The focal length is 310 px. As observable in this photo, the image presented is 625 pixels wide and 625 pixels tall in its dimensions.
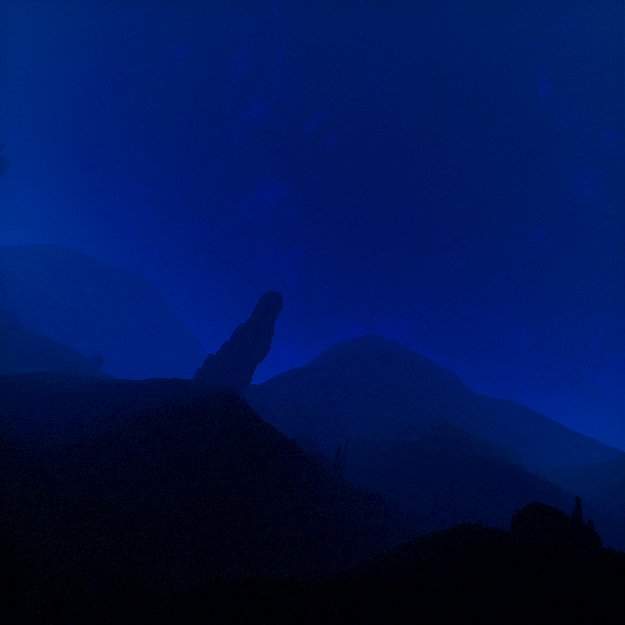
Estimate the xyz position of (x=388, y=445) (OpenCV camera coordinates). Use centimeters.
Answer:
(1371, 2414, 5659)

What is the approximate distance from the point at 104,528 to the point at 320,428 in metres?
54.9

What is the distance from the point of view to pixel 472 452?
55.7 metres

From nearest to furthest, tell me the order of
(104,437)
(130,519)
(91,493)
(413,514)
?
(130,519) → (91,493) → (104,437) → (413,514)

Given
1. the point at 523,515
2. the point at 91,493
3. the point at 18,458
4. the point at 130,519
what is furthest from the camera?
the point at 18,458

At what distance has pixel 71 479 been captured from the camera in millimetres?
24516

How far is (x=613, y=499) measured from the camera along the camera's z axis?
49.1 metres

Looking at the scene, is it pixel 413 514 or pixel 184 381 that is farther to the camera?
pixel 184 381

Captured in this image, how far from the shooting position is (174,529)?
21516 mm

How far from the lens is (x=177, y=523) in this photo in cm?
2195

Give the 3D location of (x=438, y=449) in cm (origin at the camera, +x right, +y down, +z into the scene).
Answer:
(2114, 2294, 5225)

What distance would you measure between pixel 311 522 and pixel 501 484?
32617 millimetres

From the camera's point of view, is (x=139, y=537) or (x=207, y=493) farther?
(x=207, y=493)

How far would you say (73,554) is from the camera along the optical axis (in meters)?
14.5

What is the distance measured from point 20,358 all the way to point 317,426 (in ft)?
236

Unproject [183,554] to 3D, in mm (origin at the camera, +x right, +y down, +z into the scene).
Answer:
(-8281, 15469, 20000)

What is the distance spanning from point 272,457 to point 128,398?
28355 mm

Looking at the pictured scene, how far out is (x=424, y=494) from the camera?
145 feet

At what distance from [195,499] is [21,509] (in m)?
10.4

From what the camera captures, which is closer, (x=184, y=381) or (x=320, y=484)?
(x=320, y=484)

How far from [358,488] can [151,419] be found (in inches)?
991

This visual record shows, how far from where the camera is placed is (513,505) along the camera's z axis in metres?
40.9

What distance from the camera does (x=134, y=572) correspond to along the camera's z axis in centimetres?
1518
